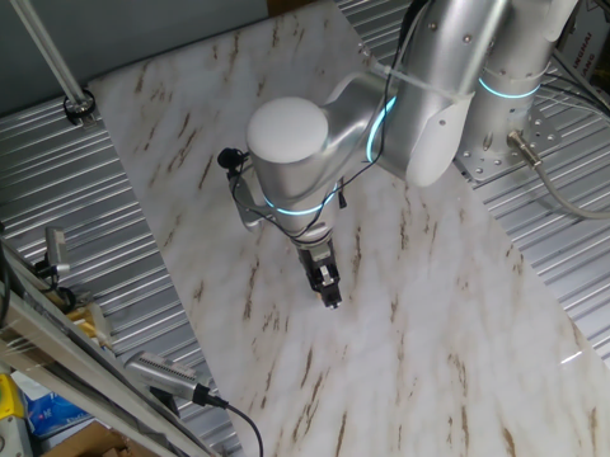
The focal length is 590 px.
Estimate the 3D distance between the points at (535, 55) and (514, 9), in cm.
9.7
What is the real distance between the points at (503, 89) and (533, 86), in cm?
5.8
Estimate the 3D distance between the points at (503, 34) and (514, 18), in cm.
4.0
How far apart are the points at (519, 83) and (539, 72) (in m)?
0.04
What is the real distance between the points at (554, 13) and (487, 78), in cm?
19.7
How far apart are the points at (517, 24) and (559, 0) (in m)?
0.09
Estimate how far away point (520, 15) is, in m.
0.94
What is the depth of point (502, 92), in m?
1.08
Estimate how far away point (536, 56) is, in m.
1.01
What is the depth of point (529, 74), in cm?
104.4
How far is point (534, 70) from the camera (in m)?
1.04
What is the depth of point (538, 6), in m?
0.91
